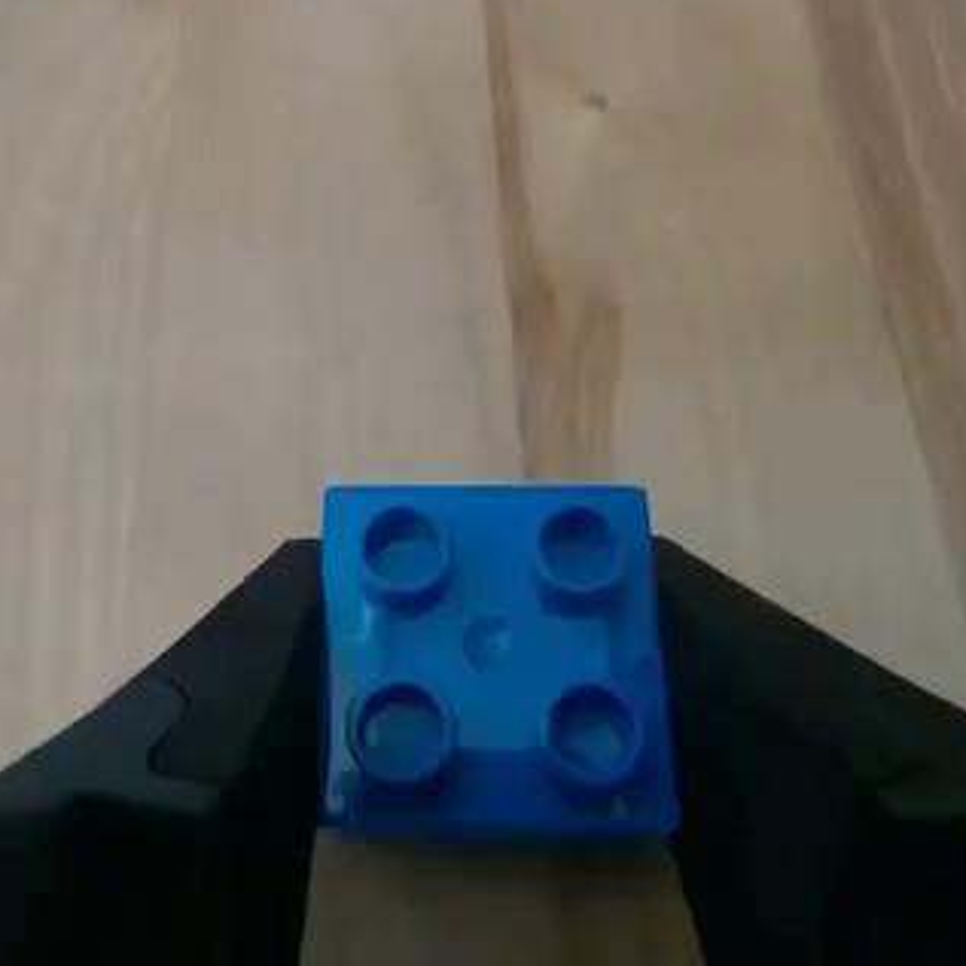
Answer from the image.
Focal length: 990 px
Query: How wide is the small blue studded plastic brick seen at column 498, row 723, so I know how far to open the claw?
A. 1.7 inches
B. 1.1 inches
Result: B. 1.1 inches
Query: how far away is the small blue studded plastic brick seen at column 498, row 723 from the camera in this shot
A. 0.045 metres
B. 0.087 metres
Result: B. 0.087 metres
